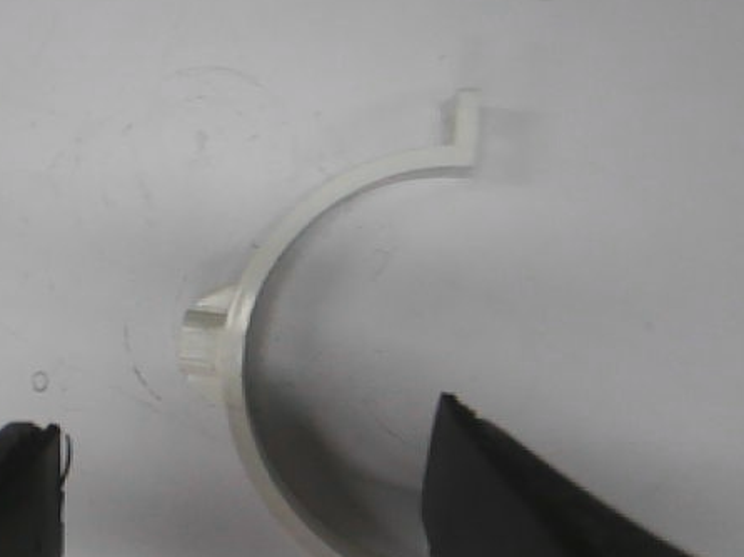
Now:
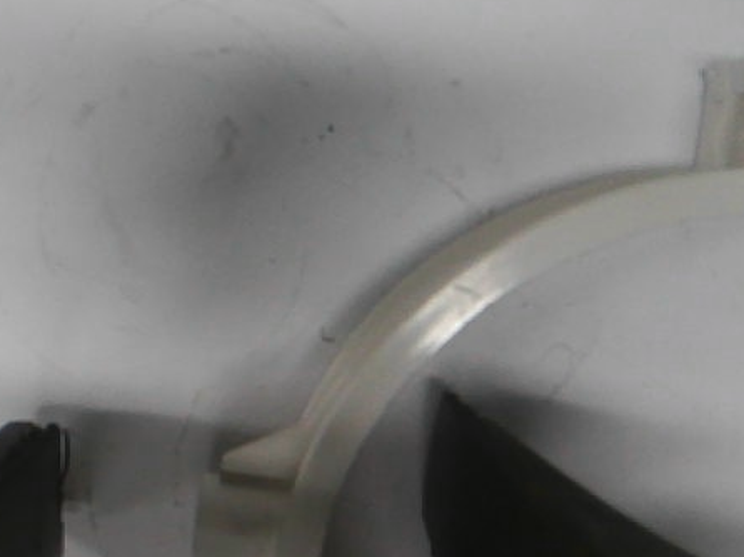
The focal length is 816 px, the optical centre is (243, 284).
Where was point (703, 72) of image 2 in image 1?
[441, 109]
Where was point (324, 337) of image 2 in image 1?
[254, 245]
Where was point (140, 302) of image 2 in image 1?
[155, 227]
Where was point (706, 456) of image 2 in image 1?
[457, 307]
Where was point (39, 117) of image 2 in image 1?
[104, 132]
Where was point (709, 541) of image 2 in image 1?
[462, 354]
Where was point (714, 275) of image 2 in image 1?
[455, 210]
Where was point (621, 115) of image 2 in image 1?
[402, 128]
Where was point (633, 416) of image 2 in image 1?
[417, 285]
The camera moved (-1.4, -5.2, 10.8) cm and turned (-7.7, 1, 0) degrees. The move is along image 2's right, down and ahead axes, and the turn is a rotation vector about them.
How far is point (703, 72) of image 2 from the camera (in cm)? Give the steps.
Match in image 1: (441, 109)
Lens distortion: small
Corrected for the turn = (441, 109) rotated by (7.7, -1, 0) degrees = (433, -9)
Parallax in x = 433 - 703 = -270 px
Pixels from centre = 433 - 243 = 190 px
Depth = (focal length × move right - pixels from centre × move ahead) / parallax = (816 × (-1.4) - 190 × 10.8) / (-270) = (-1142.4 - 2052) / (-270) = -3194.4 / (-270) = 11.8 cm
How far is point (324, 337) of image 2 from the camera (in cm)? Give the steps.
Match in image 1: (254, 245)
Lens distortion: small
Corrected for the turn = (254, 245) rotated by (7.7, -1, 0) degrees = (240, 134)
Parallax in y = 134 - 337 = -203 px
Pixels from centre = 134 - 284 = -150 px
Depth = (focal length × move down - pixels from centre × move ahead) / parallax = (816 × (-5.2) - (-150) × 10.8) / (-203) = (-4243.2 - (-1620)) / (-203) = -2623.2 / (-203) = 12.9 cm
